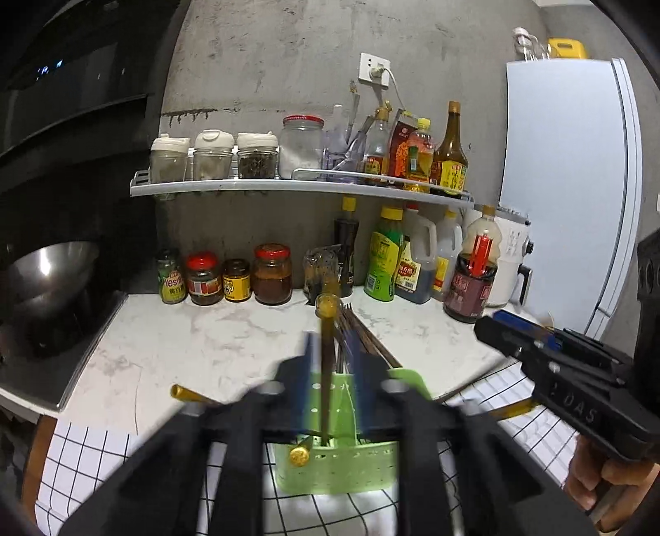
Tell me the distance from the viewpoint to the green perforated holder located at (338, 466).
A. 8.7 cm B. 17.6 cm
B

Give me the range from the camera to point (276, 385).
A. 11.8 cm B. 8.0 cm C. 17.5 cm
B

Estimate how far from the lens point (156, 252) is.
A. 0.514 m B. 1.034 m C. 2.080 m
A

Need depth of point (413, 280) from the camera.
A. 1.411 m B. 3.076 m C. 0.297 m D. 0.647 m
D

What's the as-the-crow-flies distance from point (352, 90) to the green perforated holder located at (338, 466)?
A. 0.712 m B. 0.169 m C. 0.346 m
A

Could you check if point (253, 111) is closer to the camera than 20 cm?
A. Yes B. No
B

